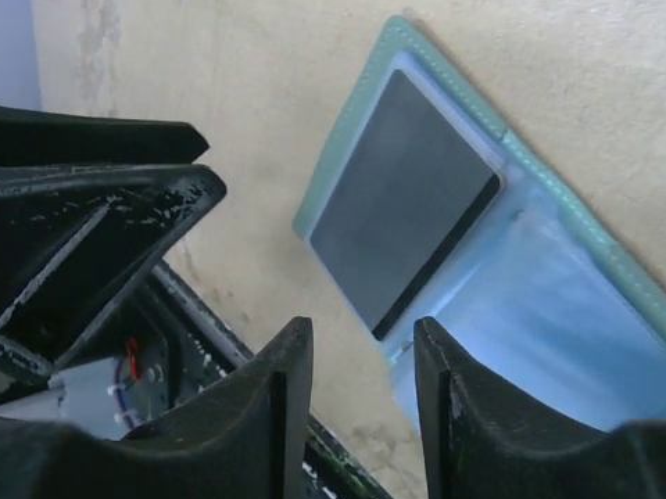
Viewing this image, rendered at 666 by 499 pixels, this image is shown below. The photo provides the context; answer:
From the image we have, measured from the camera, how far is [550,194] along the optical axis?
0.143 meters

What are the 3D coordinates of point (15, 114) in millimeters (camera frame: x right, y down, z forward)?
(-110, -47, 196)

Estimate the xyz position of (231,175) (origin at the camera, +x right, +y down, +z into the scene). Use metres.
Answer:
(-0.054, -0.039, 0.296)

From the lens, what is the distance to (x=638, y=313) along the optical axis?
0.410ft

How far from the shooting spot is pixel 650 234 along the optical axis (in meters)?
0.130

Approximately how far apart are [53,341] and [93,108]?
33.7 cm

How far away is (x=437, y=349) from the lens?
114 mm

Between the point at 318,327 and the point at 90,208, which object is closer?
the point at 90,208

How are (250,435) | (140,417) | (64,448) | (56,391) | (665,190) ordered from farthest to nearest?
1. (56,391)
2. (140,417)
3. (665,190)
4. (250,435)
5. (64,448)

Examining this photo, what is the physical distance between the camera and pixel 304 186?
0.243 meters

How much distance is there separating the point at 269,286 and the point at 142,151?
100 mm

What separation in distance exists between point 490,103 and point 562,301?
62 millimetres

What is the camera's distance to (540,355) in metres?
0.152

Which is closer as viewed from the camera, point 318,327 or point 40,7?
point 318,327

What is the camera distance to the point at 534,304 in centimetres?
14.9

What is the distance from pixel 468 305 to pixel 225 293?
190 millimetres

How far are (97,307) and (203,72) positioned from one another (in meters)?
0.165

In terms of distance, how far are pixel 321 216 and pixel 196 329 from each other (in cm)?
17.9

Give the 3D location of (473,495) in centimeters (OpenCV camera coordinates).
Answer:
(2.0, 3.4, 7.4)

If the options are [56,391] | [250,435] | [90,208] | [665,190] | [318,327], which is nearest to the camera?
[250,435]

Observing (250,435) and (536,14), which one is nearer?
(250,435)

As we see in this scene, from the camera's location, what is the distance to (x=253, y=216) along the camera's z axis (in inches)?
11.19

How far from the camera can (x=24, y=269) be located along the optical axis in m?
0.169
